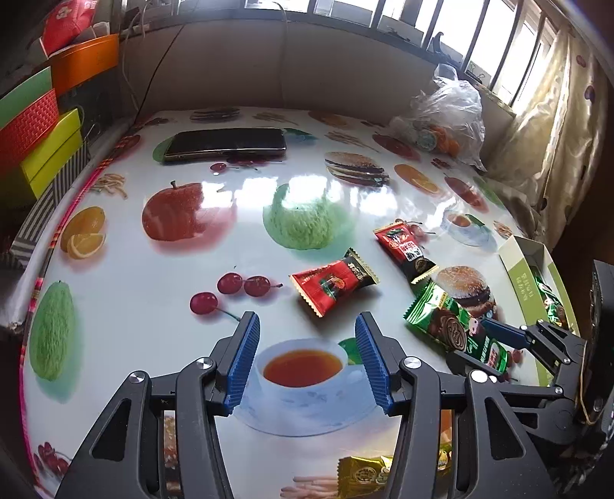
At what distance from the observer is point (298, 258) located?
19.2 centimetres

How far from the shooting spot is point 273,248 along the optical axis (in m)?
0.194

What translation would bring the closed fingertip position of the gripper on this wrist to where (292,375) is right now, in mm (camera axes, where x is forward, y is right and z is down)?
(7, -8, 40)

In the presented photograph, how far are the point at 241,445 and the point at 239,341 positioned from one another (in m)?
0.079

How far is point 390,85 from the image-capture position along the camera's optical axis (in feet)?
1.330

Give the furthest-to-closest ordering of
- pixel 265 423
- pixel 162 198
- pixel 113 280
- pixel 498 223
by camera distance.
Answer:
pixel 498 223 > pixel 162 198 > pixel 113 280 > pixel 265 423

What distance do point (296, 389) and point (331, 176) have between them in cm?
23.2

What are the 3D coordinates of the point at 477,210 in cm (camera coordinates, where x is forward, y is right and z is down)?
(31.5, 28.9, -8.0)

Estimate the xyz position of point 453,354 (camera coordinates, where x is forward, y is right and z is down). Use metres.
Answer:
(0.149, 0.117, 0.076)

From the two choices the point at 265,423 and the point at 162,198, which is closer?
the point at 265,423

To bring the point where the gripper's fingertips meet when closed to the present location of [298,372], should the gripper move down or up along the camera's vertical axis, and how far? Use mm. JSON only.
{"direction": "down", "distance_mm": 39}

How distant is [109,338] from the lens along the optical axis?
0.391ft

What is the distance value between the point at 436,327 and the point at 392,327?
3.8cm

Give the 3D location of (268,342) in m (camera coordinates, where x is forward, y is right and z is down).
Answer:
(0.147, -0.024, 0.056)

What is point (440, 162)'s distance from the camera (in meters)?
0.399

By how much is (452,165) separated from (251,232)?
1.492 feet

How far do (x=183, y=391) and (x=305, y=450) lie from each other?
0.098 meters

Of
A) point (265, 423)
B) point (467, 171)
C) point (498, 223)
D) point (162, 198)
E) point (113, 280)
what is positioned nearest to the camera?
point (265, 423)

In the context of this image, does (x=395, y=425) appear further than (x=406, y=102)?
No

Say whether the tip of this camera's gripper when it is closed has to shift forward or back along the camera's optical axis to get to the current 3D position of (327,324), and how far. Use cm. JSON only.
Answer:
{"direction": "forward", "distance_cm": 3.2}

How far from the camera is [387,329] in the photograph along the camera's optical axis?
0.168m

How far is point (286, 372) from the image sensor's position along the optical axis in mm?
138

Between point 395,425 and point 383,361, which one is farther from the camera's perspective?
point 395,425

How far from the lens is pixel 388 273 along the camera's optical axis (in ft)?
0.657

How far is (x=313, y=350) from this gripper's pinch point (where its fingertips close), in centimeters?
3.4

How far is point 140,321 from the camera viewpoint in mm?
134

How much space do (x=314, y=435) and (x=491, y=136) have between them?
882mm
